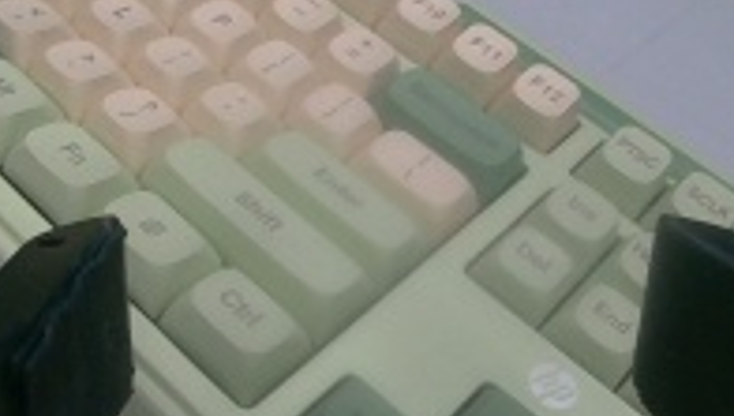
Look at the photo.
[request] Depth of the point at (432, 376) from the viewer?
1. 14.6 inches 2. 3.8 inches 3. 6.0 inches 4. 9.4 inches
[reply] 3. 6.0 inches
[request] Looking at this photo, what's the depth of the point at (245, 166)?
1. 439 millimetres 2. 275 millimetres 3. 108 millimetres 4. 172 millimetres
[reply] 4. 172 millimetres
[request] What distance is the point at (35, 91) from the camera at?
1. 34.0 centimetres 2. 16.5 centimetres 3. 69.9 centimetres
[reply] 2. 16.5 centimetres
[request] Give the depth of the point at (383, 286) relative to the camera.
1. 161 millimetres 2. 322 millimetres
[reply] 1. 161 millimetres
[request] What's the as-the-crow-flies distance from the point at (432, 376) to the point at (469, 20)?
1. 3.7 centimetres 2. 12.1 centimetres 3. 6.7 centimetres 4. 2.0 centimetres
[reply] 2. 12.1 centimetres
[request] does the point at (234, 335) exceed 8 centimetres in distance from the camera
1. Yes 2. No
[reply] 1. Yes
